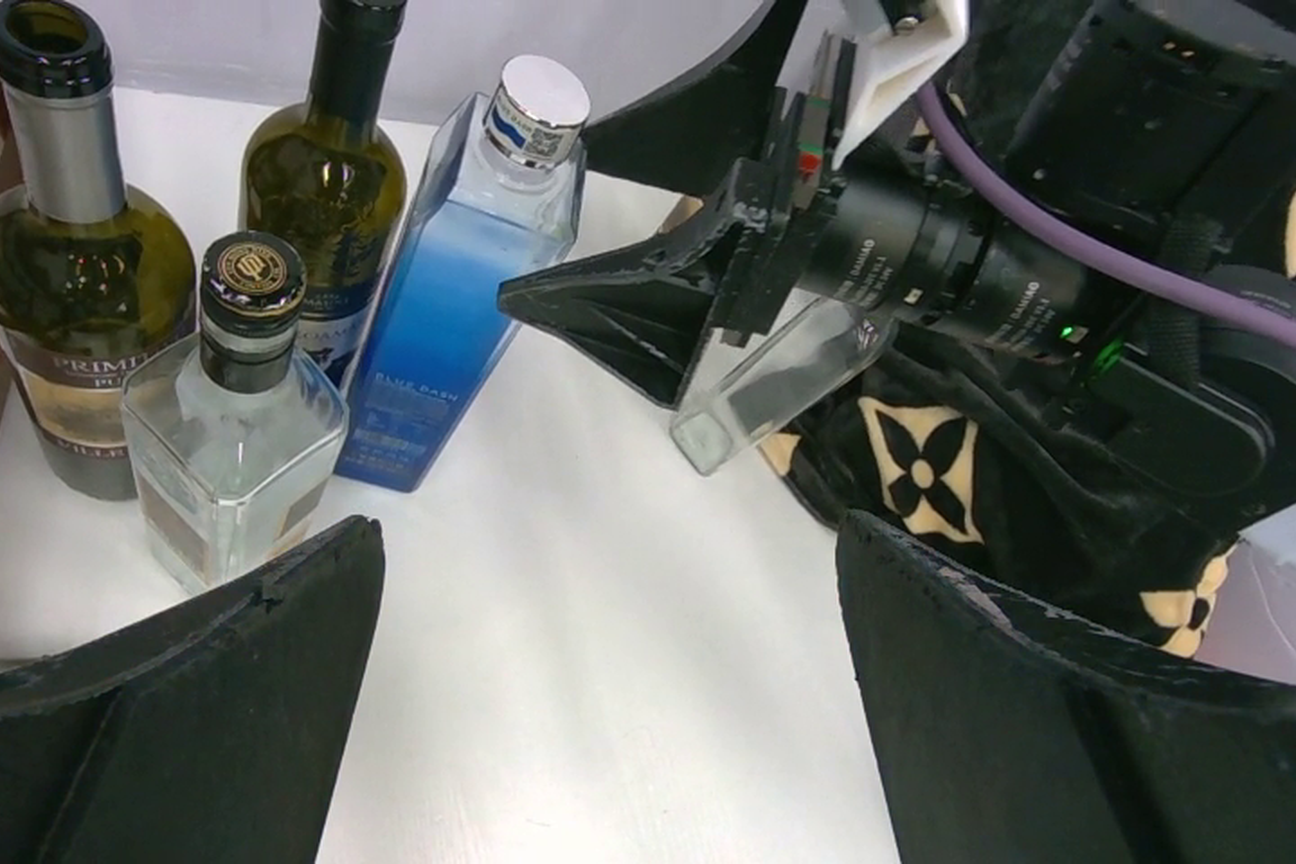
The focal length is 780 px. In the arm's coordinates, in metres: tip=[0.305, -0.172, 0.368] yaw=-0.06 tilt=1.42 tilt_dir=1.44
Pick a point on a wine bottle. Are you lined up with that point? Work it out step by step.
Wine bottle: at (81, 252)
Where the gripper would land, going straight down: (338, 759)
Gap right in the picture: about -0.142 m
Gap up in the picture: about 0.138 m
Picture right, in the arm's axes = (cos(yaw), sin(yaw)) = (cos(-0.06), sin(-0.06)) = (0.998, -0.060)
Picture up, in the arm's axes = (-sin(yaw), cos(yaw)) = (0.060, 0.998)
Move = gap right * picture right + gap up * picture up = -0.142 * (0.998, -0.060) + 0.138 * (0.060, 0.998) = (-0.133, 0.146) m
Target = tip + move = (0.305, -0.172) + (-0.133, 0.146) = (0.172, -0.026) m
Distance to move = sqrt((-0.133)^2 + 0.146^2) = 0.197 m
Lined up (within 0.02 m)? 0.197 >= 0.02, so no
